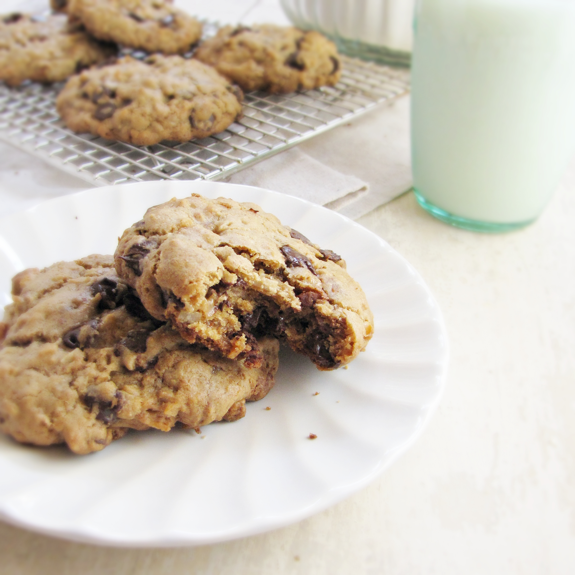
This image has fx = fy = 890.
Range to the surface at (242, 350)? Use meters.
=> About 0.255 m.
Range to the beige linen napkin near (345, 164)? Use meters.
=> About 0.413 m.
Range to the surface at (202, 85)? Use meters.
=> About 0.396 m.
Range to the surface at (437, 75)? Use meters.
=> About 0.344 m.
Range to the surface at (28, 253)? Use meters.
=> About 0.291 m.
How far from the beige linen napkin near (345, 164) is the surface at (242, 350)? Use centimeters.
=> About 17.9 cm.
